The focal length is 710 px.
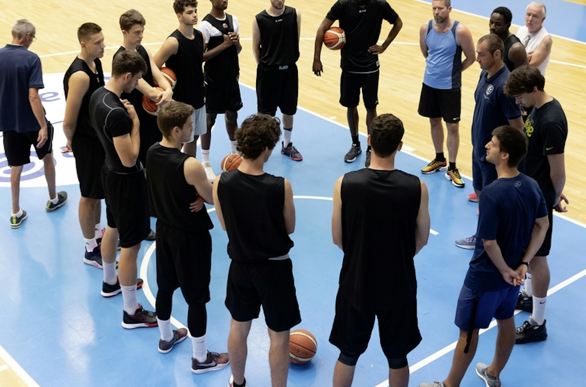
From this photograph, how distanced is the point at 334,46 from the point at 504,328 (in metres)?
4.85

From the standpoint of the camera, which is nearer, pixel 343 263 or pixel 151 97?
pixel 343 263

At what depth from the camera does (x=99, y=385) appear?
5.53 m

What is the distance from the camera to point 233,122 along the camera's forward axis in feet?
29.4

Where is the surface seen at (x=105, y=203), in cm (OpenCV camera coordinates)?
(-168, 9, 637)

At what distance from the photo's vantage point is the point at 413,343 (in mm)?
4698

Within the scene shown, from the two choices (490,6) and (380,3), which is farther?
(490,6)

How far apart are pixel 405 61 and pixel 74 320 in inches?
334

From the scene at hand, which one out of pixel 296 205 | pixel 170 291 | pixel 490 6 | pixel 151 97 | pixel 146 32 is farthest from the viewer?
pixel 490 6

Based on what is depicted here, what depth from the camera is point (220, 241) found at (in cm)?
757

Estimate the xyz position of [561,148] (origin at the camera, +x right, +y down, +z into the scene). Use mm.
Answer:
(2110, -350, 5529)

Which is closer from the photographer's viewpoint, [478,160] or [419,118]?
[478,160]

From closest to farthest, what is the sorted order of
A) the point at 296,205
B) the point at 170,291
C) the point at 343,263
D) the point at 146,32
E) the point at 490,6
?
the point at 343,263 < the point at 170,291 < the point at 296,205 < the point at 146,32 < the point at 490,6

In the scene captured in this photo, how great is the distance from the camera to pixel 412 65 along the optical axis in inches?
500

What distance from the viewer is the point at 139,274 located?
7029 mm

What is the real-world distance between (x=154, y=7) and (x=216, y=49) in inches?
309

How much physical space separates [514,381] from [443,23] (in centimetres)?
440

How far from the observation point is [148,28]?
550 inches

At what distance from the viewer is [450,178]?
8837mm

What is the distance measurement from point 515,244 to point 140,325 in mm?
3282

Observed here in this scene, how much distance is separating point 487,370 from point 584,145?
5.29 m

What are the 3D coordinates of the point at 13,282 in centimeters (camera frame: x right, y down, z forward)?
(-267, 86, 678)

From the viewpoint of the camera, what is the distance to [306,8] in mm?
15522
